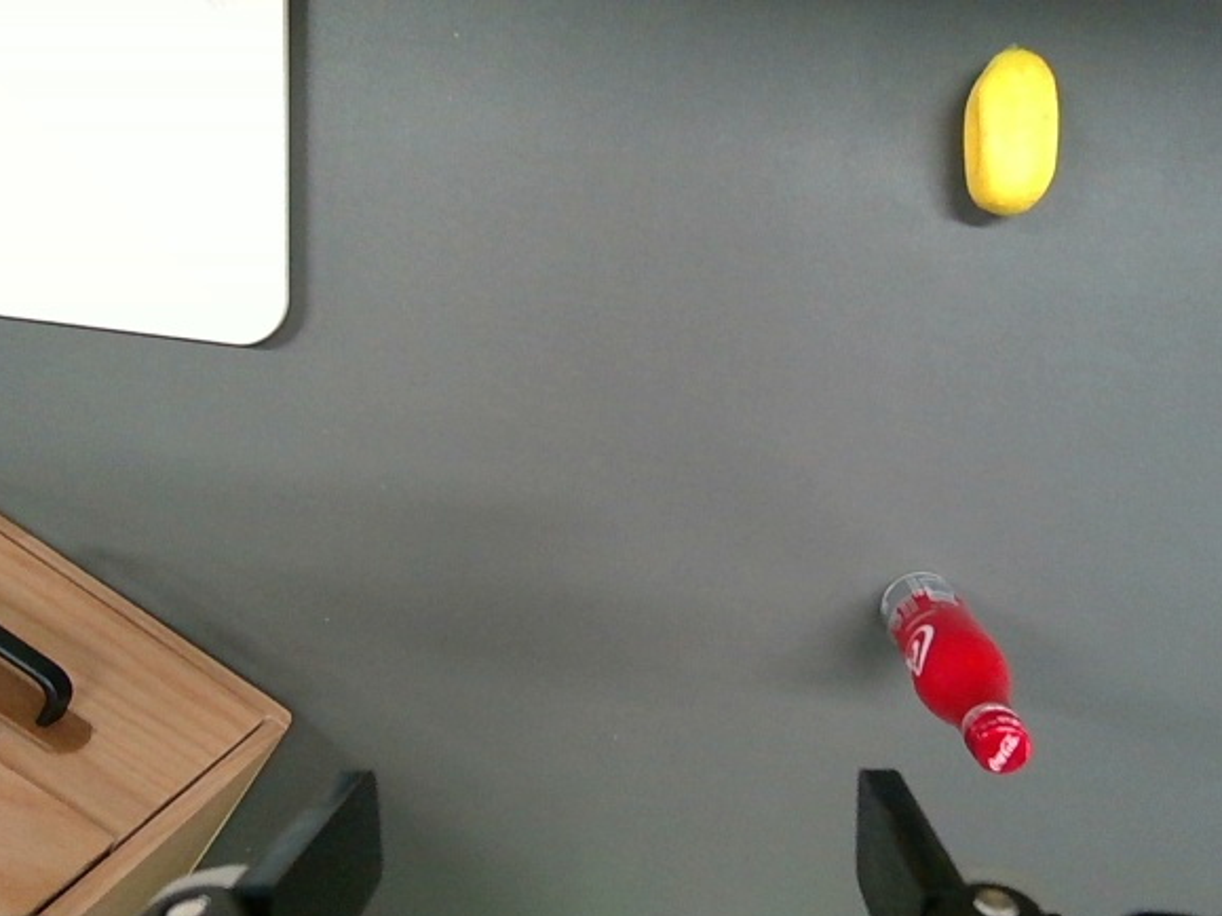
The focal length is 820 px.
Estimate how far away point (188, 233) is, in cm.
52.2
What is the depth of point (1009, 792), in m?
0.59
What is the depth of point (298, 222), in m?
0.52
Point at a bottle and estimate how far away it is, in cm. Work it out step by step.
Pixel: (957, 665)
Edge pixels: (922, 701), (994, 646)
Apparent span = sqrt((994 - 922)^2 + (701 - 646)^2) = 91 px
Actual span ≈ 5.0 cm
Distance from the camera = focal length * actual span / apparent span = 820 * 5.0 / 91 = 45.1 cm
